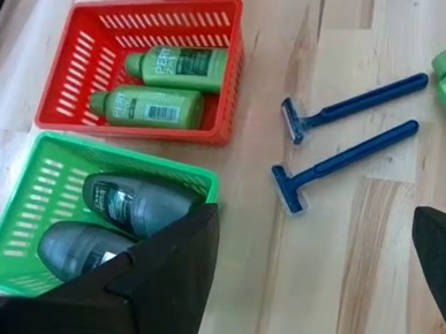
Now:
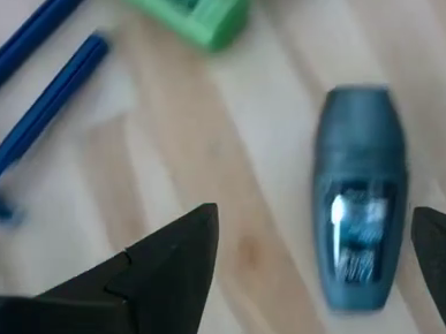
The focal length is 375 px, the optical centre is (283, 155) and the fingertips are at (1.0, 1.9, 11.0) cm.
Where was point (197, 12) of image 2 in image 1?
out of view
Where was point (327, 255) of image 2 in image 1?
out of view
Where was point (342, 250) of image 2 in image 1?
out of view
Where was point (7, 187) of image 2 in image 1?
[302, 189]
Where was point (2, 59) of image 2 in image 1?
[347, 107]
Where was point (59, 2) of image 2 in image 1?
[402, 89]
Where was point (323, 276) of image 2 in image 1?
out of view
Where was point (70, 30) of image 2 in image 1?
[394, 108]
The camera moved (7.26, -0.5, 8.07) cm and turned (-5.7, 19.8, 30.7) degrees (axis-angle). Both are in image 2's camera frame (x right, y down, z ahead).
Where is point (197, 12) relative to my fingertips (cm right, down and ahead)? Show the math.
In image 1: out of view, so can't triangulate
Depth ≈ 19.0 cm
Right of the camera = (x − centre x) × depth / focal length = (197 − 283) × 19.0 / 375 = -4.4 cm
Down from the camera = (y − centre y) × depth / focal length = (12 − 155) × 19.0 / 375 = -7.2 cm
Offset = (right, down, depth) − fingertips = (-4.4, -7.2, 19.0) − (1.0, 1.9, 11.0) = (-5.4, -9.1, 8.0) cm
If I closed now, would that point be between the fingertips? no
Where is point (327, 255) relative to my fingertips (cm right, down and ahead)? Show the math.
In image 1: out of view, so can't triangulate
Depth ≈ 17.2 cm
Right of the camera = (x − centre x) × depth / focal length = (327 − 283) × 17.2 / 375 = 2.0 cm
Down from the camera = (y − centre y) × depth / focal length = (255 − 155) × 17.2 / 375 = 4.6 cm
Offset = (right, down, depth) − fingertips = (2.0, 4.6, 17.2) − (1.0, 1.9, 11.0) = (1.0, 2.7, 6.2) cm
If I closed now, would that point be between the fingertips? no
